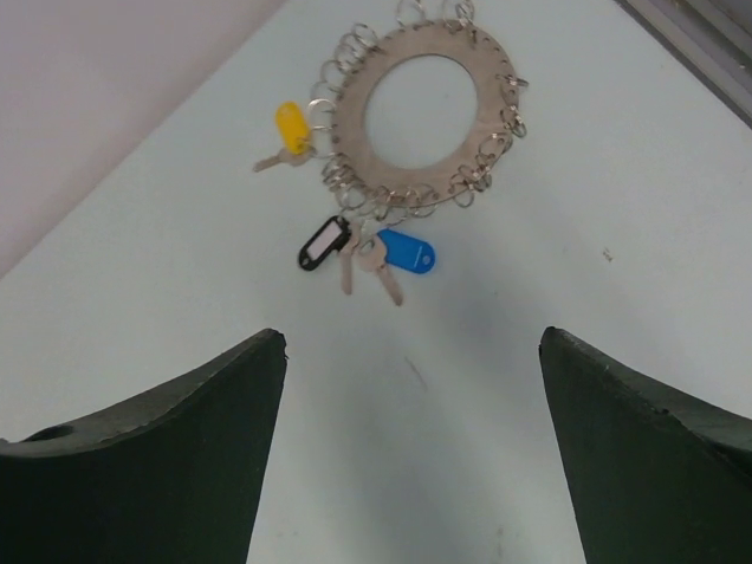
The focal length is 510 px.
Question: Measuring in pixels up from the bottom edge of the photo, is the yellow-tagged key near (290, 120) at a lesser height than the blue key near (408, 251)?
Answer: No

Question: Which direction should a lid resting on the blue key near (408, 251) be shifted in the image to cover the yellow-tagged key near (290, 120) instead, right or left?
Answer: Left

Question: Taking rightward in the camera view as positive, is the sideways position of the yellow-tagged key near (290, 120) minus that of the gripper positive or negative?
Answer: Negative

